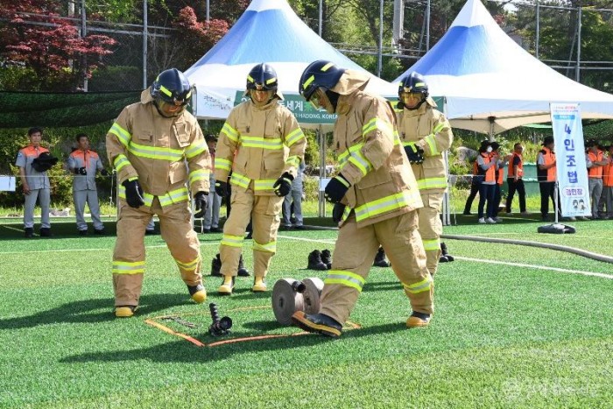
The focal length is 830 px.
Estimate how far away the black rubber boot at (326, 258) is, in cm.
975.8
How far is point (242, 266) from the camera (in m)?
9.336
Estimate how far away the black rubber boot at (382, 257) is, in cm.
1018.0
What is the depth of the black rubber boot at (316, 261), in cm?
968.0
